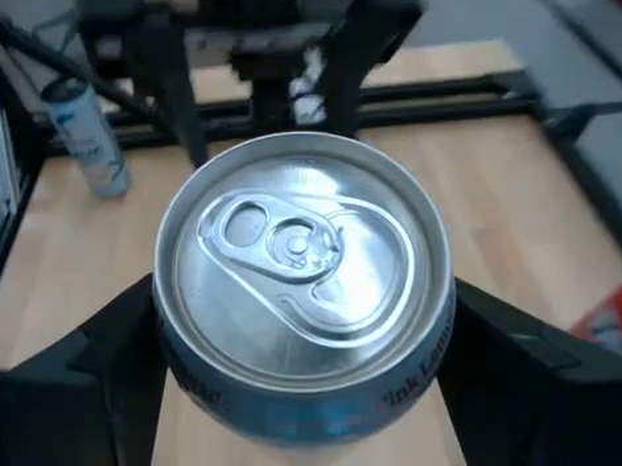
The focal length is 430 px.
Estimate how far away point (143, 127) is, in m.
0.646
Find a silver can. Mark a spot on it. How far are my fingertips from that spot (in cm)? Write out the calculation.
Where the fingertips would meet: at (298, 302), depth ≈ 10.9 cm
Silver can: at (304, 296), depth ≈ 7.6 cm
Ahead = object depth - fingertip depth = 7.6 - 10.9 = -3.3 cm
Right of the fingertips ≈ -0.2 cm
Down from the fingertips ≈ -0.7 cm
Distance = √(ahead² + right² + down²) = √((-3.3)² + (-0.2)² + (-0.7)²) = 3.4 cm
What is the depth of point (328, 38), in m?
0.227
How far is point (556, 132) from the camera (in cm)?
56.5
